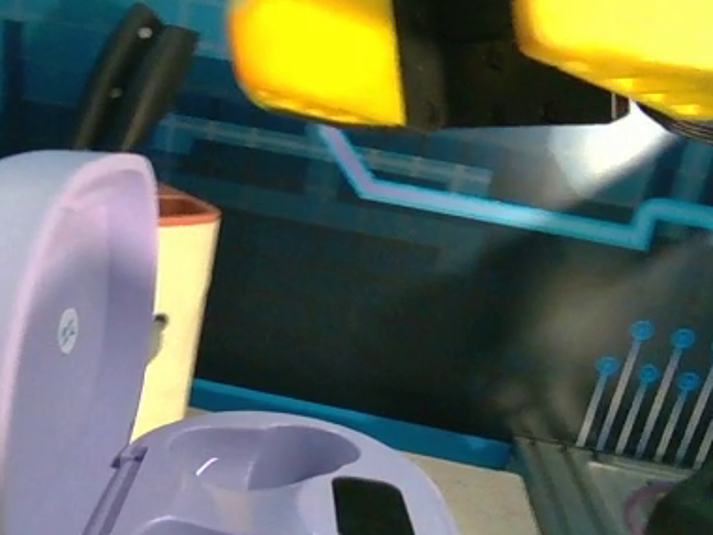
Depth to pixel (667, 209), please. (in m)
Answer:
Depth: 0.658 metres.
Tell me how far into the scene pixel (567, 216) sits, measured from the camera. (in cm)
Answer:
66.0 centimetres from the camera.
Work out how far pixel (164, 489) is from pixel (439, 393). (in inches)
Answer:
Estimated: 25.5 inches.
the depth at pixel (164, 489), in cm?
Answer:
7.3 centimetres.
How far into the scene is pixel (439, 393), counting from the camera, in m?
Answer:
Looks like 0.707 metres.
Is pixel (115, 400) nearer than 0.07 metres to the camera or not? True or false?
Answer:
false
